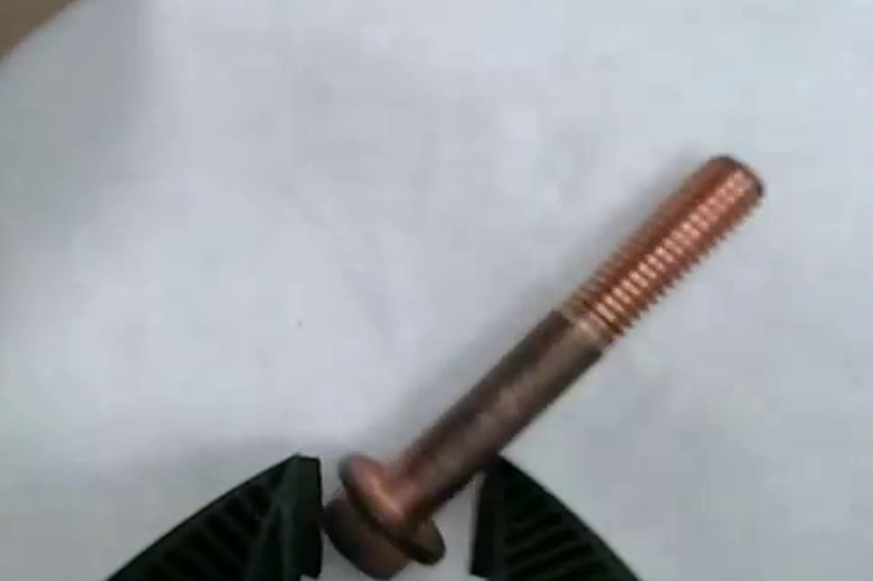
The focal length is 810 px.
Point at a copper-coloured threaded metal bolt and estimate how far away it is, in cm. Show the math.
Position in the image: (540, 360)
Opposite edges: (341, 550), (753, 210)
Span in pixels = sqrt((753 - 341)**2 + (550 - 210)**2) = 534 px
True span ~ 8.0 cm
Depth = focal length * true span / span in pixels = 810 * 8.0 / 534 = 12.1 cm
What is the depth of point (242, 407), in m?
0.129
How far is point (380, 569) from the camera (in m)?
0.131
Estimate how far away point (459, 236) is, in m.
0.119
